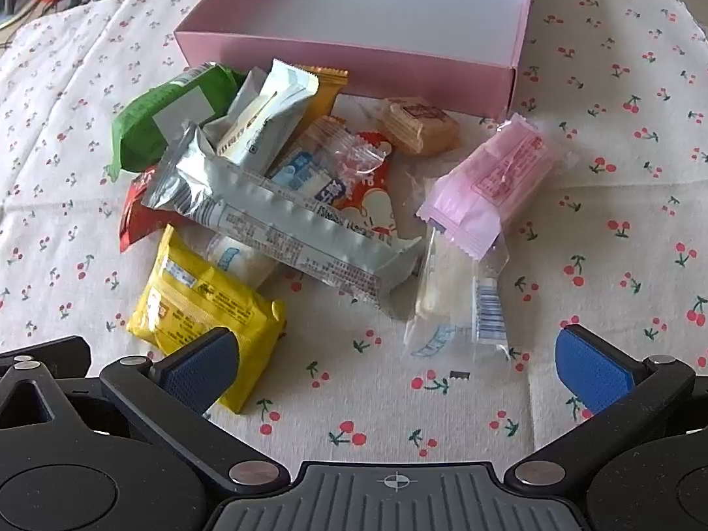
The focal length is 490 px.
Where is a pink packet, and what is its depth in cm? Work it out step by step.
Position in the image: (494, 178)
Edges: (463, 161), (521, 206)
Size in the image = sqrt((521 - 463)^2 + (206 - 161)^2) = 73 px
True size ≈ 3.6 cm
Distance from the camera = focal length * true size / size in the image = 490 * 3.6 / 73 = 24.2 cm
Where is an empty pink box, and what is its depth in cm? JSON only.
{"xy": [344, 64], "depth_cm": 29.8}
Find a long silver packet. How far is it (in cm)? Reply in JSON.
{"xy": [292, 220], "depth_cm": 22.2}
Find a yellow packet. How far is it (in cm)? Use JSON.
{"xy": [201, 312], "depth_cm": 21.8}
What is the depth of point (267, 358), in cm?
22.2
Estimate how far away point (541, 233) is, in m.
0.260
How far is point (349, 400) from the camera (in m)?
0.219
